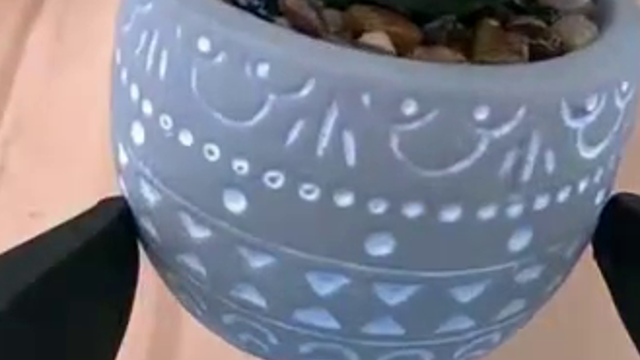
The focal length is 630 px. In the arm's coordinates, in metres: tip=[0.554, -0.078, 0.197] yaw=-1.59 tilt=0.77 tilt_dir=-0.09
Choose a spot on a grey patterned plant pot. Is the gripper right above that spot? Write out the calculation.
Grey patterned plant pot: at (364, 189)
Spot straight below the gripper: (374, 224)
Gap right in the image ≈ -0.006 m
Gap up in the image ≈ -0.003 m
Image right, in the arm's axes = (cos(yaw), sin(yaw)) = (cos(-1.59), sin(-1.59)) = (-0.019, -1.000)
Image up, in the arm's axes = (-sin(yaw), cos(yaw)) = (1.000, -0.019)
Move = gap right · image right + gap up · image up = -0.006 · (-0.019, -1.000) + (-0.003) · (1.000, -0.019) = (-0.003, 0.006) m
Target = tip + move = (0.554, -0.078) + (-0.003, 0.006) = (0.551, -0.072) m
Distance to move = √((-0.003)² + 0.006²) = 0.007 m
Lined up (within 0.02 m)? 0.007 < 0.02, so yes
